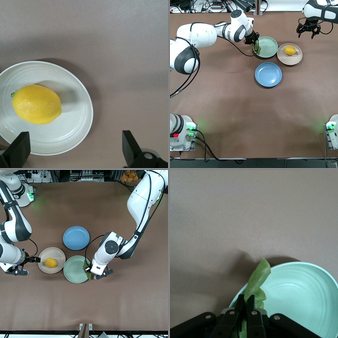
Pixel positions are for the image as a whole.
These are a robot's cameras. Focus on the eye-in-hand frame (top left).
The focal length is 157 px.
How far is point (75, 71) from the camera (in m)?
0.29
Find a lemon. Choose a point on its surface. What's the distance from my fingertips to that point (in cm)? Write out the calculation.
Where the fingertips would meet: at (76, 133), depth ≈ 16.4 cm
Lemon: at (37, 104), depth ≈ 24.0 cm
Ahead = object depth - fingertip depth = 24.0 - 16.4 = 7.6 cm
Right of the fingertips ≈ -6.6 cm
Down from the fingertips ≈ -1.6 cm
Straight-line distance = √(ahead² + right² + down²) = √(7.6² + (-6.6)² + (-1.6)²) = 10.2 cm
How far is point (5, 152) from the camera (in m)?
0.12
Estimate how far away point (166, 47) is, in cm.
27.0
